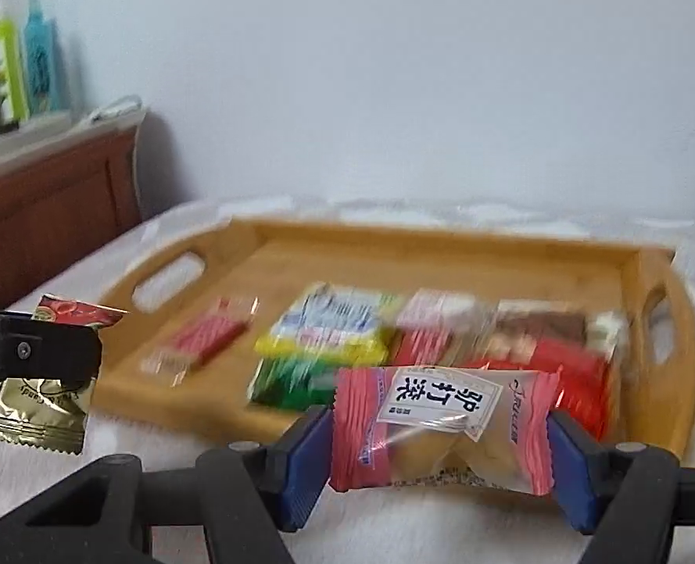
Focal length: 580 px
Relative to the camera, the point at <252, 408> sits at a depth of 27.6 centimeters.
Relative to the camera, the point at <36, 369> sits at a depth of 15.2 centimeters.
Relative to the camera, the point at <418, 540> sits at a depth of 22.2 centimeters.
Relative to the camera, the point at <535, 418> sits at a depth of 13.5 centimeters.
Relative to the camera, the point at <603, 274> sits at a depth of 39.7 centimeters.
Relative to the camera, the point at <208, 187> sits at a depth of 80.6 centimeters.
